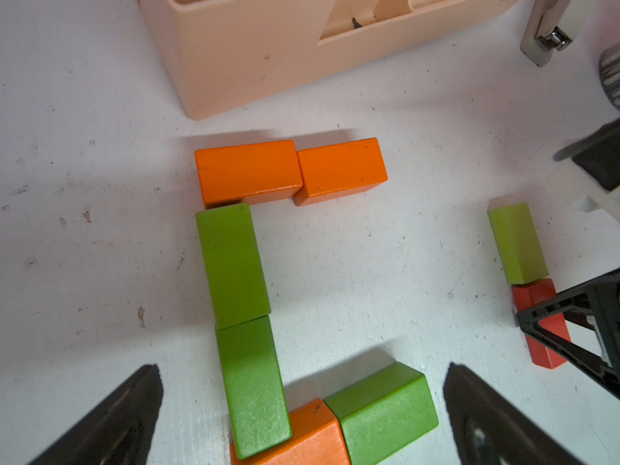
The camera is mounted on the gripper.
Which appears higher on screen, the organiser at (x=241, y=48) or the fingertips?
the organiser at (x=241, y=48)
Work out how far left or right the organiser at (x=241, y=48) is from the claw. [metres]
0.028 m to the left
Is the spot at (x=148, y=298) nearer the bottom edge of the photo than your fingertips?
no
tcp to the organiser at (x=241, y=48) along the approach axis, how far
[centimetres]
10.0 cm
